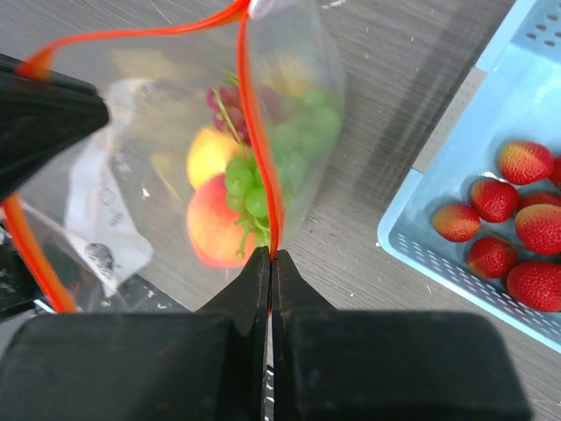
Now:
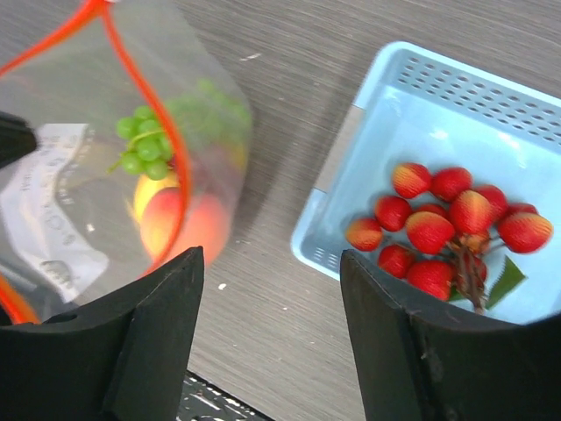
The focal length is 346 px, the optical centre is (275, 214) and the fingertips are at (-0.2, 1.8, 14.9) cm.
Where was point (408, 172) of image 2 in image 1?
[525, 153]
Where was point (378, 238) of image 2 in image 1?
[474, 228]
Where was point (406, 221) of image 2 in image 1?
[517, 213]
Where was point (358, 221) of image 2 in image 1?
[449, 207]
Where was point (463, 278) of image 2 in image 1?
out of view
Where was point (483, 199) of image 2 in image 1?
out of view
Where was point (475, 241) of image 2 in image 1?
out of view
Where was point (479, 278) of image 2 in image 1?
out of view
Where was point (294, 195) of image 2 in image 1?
[369, 169]
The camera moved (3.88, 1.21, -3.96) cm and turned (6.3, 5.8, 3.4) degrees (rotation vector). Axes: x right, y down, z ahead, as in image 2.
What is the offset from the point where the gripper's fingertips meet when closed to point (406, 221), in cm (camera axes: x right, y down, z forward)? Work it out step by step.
Same point in image 1: (517, 213)
Lens distortion: small
Corrected for the turn = (517, 213) rotated by (-6.3, -5.8, -3.4) degrees = (469, 238)
Parallax in x = 469 − 406 = 63 px
Pixels from centre = 469 − 275 = 194 px
Depth = (focal length × move right − pixels from centre × move ahead) ÷ parallax = (346 × 3.88 − 194 × (-3.96)) ÷ 63 = (1342.48 − (-768.24)) ÷ 63 = 2110.72 ÷ 63 = 33.5 cm
Right of the camera = (x − centre x) × depth ÷ focal length = (406 − 275) × 33.5 ÷ 346 = 12.7 cm
Down from the camera = (y − centre y) × depth ÷ focal length = (221 − 214) × 33.5 ÷ 346 = 0.7 cm
Offset = (right, down, depth) − fingertips = (12.7, 0.7, 33.5) − (-0.2, 1.8, 14.9) = (12.9, -1.1, 18.6) cm
Between the fingers? no
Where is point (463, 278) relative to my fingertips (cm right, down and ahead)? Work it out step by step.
Same point in image 1: out of view, so can't triangulate
Depth ≈ 29.1 cm
Right of the camera ≈ 16.0 cm
Down from the camera ≈ 5.4 cm
Offset = (right, down, depth) − fingertips = (16.0, 5.4, 29.1) − (-0.2, 1.8, 14.9) = (16.2, 3.6, 14.2) cm
Between the fingers? no
